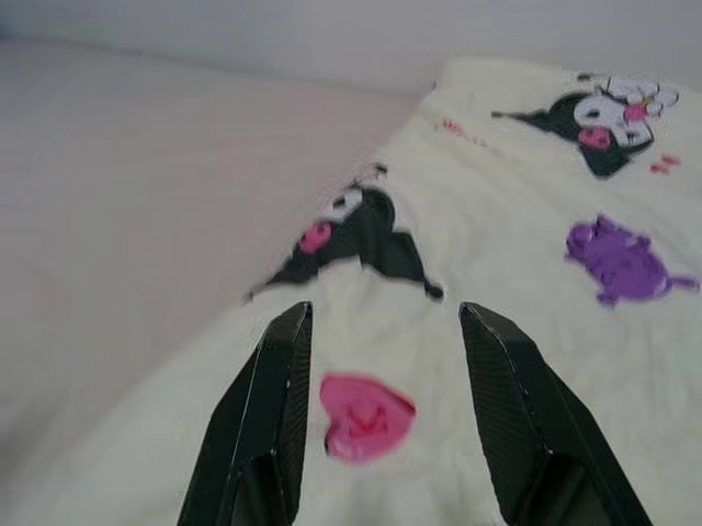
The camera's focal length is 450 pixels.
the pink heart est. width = 58 mm
